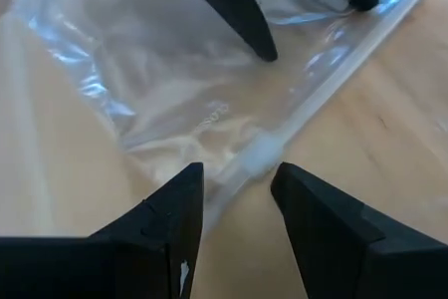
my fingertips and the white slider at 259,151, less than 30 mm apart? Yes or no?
yes
